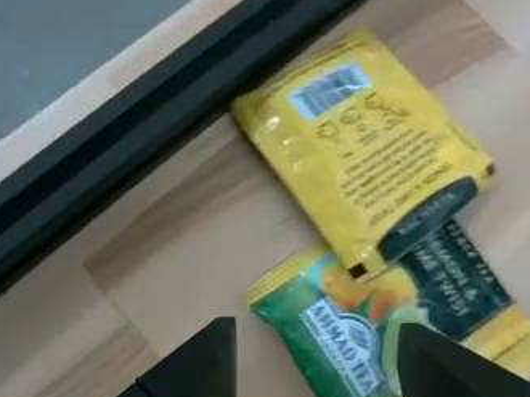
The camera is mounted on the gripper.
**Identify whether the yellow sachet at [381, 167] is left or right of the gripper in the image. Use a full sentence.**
The side of the gripper that the yellow sachet at [381, 167] is on is the right.

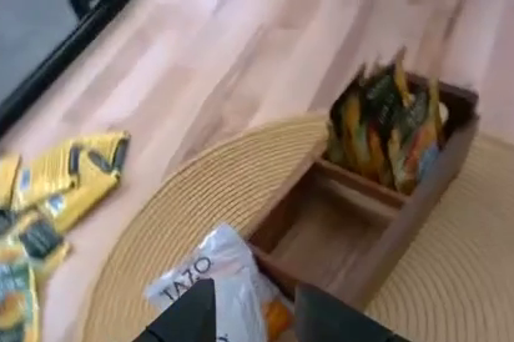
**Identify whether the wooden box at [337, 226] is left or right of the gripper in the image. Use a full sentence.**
The side of the gripper that the wooden box at [337, 226] is on is the right.

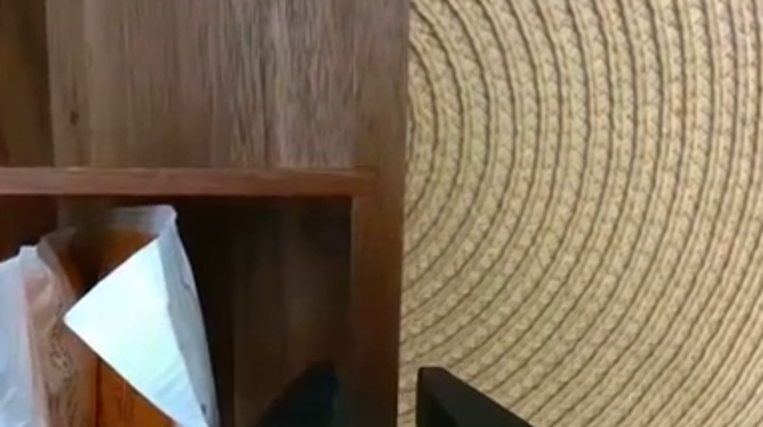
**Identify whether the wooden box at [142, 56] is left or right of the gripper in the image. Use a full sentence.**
The side of the gripper that the wooden box at [142, 56] is on is the left.

